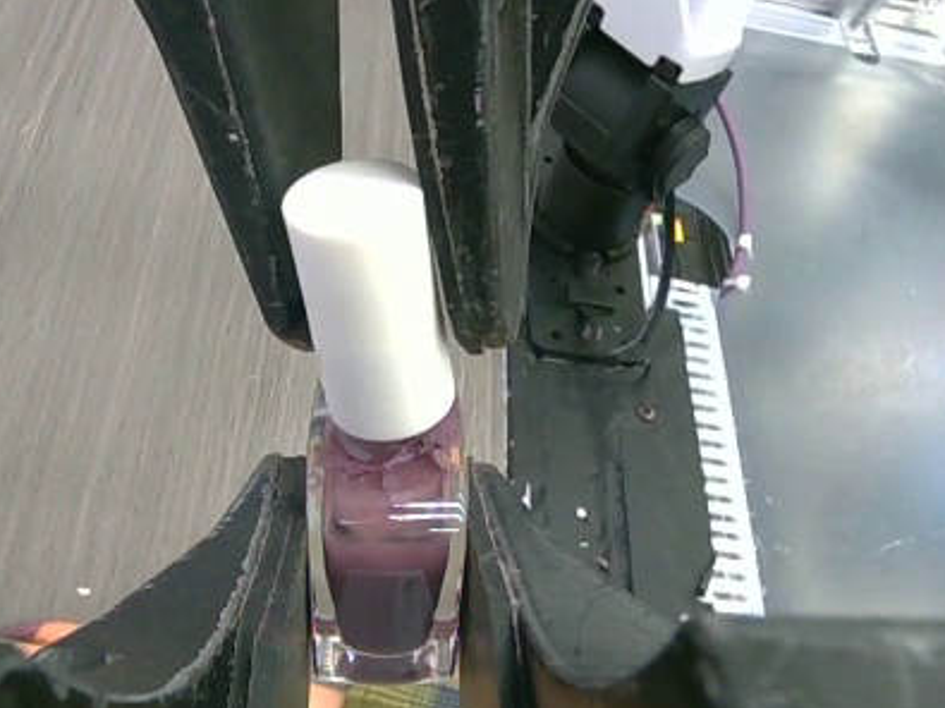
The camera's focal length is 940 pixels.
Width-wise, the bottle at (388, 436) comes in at 19 mm.
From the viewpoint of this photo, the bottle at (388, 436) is 114 mm away.
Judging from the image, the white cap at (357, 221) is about 33 mm long.
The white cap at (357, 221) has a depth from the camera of 98 mm.
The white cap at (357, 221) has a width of 15 mm.
